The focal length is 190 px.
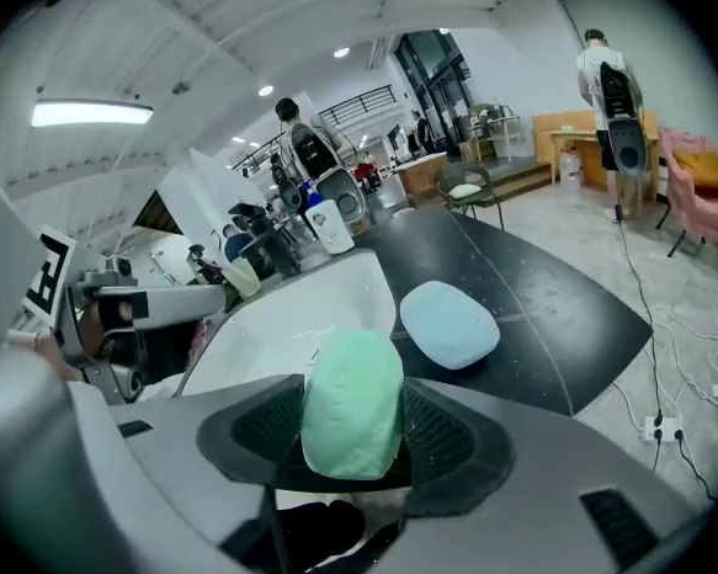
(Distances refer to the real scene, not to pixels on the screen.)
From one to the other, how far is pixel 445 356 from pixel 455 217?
294mm

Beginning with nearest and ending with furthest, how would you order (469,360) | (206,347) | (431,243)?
1. (469,360)
2. (431,243)
3. (206,347)

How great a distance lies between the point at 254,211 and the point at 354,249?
0.810 ft

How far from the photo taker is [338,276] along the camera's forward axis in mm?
411

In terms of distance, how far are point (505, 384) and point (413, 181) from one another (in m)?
2.436

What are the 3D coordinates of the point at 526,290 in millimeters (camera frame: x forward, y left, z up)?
(138, -154, -3)

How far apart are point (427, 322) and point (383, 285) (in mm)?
130

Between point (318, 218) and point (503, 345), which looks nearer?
point (503, 345)

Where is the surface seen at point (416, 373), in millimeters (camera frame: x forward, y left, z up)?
(132, -44, -66)

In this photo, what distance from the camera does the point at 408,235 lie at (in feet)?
1.110

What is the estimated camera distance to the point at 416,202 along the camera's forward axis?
7.268ft

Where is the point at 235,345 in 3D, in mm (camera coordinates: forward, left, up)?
(391, 298, -143)

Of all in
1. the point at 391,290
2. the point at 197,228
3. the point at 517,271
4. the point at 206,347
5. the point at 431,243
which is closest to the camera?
the point at 517,271

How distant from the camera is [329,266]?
414 millimetres

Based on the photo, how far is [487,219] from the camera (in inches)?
68.18

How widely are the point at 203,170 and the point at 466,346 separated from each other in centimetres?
394.4

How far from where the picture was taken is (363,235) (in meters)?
0.441

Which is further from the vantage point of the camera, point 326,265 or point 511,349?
point 326,265

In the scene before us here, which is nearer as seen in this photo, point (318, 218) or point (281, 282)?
point (318, 218)

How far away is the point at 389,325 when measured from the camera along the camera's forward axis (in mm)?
187

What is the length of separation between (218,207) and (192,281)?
4.990 ft

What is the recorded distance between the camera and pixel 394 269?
0.265m

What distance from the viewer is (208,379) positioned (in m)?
0.277
